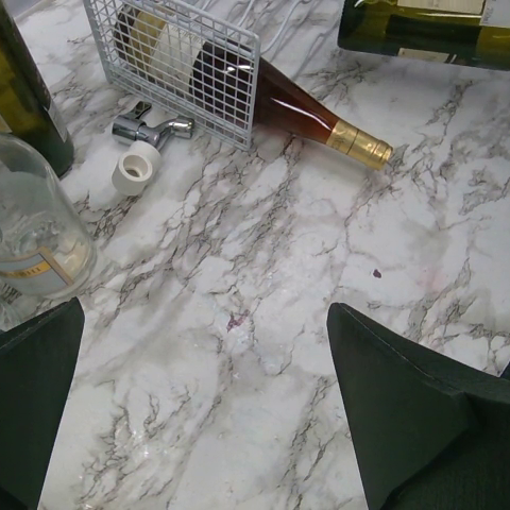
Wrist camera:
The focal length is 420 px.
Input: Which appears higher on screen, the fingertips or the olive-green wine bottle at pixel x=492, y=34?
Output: The olive-green wine bottle at pixel x=492, y=34.
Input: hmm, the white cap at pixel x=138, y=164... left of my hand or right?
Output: Left.
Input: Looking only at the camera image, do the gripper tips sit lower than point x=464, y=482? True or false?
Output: False.
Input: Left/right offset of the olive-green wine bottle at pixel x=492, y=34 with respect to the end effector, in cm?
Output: Right: 27.1 cm.
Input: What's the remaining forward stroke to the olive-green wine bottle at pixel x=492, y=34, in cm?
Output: Approx. 34.7 cm.
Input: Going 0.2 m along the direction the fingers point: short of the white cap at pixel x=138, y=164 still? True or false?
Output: True.
